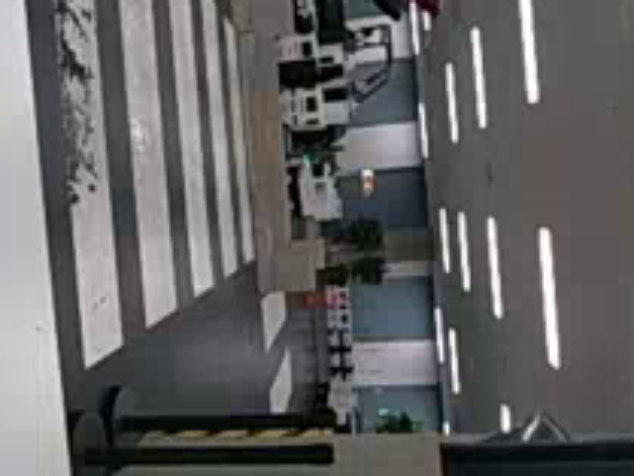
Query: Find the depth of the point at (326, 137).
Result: About 10.44 metres.
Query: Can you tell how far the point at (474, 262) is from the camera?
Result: About 9.98 metres.
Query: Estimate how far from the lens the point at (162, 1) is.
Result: About 3.74 metres.
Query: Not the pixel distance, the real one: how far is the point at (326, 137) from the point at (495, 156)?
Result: About 3.06 metres.
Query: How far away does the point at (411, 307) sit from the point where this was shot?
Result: About 12.59 metres.
